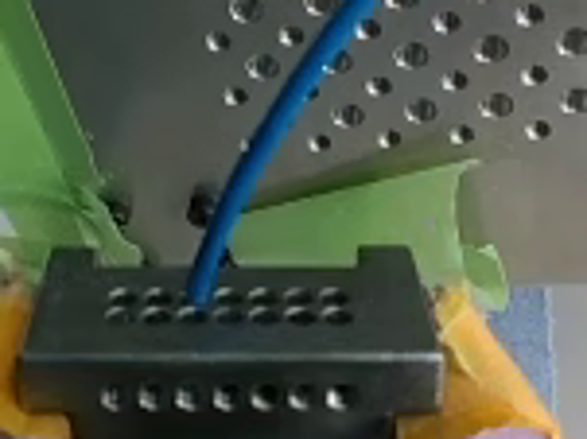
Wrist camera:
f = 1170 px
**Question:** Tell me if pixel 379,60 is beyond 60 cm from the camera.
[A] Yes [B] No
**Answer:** B

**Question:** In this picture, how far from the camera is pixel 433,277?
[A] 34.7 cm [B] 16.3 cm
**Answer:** A

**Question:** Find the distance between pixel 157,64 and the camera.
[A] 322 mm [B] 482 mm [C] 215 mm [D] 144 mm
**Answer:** A

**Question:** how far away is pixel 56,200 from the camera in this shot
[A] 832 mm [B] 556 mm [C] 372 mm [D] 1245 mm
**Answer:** C

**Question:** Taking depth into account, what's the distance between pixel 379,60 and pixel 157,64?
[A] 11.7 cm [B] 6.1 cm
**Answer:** B

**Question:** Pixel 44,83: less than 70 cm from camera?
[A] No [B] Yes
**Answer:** B

